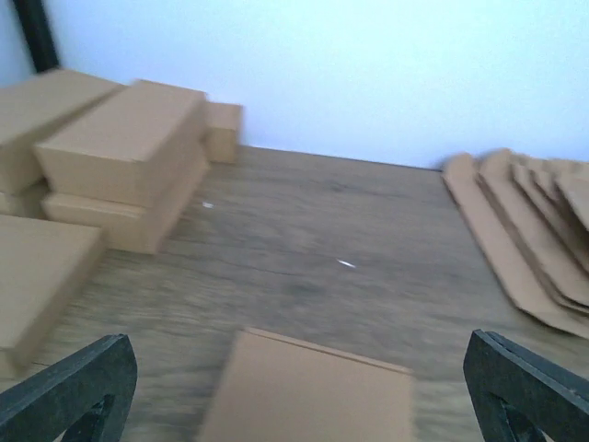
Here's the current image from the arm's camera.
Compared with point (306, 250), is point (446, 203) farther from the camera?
yes
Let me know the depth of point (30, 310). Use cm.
26.7 centimetres
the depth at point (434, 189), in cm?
54.3 centimetres
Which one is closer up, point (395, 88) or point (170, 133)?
point (170, 133)
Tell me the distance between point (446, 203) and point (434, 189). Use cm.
3.5 centimetres
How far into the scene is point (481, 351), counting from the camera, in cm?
8.8 centimetres
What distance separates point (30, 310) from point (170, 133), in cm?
19.8 centimetres
